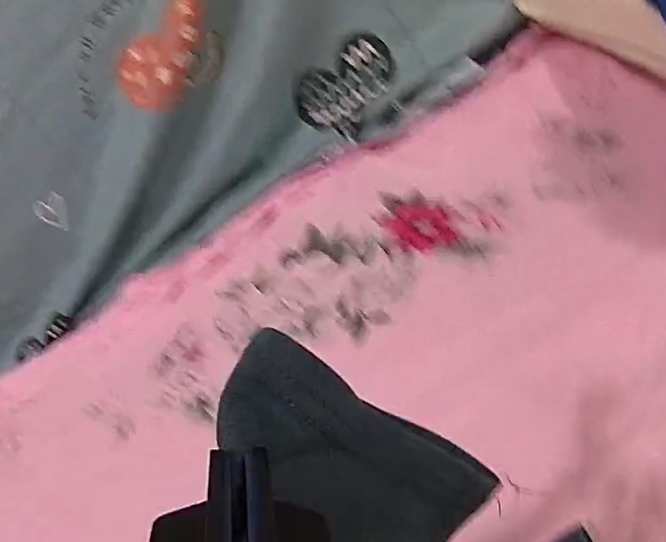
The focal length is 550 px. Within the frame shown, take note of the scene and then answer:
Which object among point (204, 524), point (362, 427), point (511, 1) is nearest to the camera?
point (204, 524)

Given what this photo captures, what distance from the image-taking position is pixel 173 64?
61.4cm

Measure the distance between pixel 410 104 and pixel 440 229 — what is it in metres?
0.23

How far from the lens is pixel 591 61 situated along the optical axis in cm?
54.4

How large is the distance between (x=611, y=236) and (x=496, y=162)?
7.06 inches

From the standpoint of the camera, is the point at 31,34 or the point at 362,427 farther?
the point at 31,34

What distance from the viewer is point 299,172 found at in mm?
674

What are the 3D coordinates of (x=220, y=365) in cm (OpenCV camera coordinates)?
(-10.2, 8.6, 48.7)

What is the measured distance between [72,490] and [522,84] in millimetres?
654

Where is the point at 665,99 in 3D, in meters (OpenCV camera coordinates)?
(0.330, -0.172, 0.445)

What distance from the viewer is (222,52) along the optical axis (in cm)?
63.3

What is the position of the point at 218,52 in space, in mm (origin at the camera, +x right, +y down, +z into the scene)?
(-133, -273, 630)

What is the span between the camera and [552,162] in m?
0.49

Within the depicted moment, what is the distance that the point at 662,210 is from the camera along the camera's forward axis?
1.190 ft

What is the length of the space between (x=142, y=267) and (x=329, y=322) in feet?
1.18

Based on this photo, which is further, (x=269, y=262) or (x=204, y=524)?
(x=269, y=262)

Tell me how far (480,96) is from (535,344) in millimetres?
380

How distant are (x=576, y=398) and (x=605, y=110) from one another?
1.164 ft

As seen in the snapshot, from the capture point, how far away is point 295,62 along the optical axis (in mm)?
657

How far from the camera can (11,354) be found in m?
0.77

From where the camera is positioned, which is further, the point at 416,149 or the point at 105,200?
the point at 105,200

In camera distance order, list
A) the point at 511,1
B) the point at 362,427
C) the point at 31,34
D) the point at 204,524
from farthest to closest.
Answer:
the point at 511,1, the point at 31,34, the point at 362,427, the point at 204,524

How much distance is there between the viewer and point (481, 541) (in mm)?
238
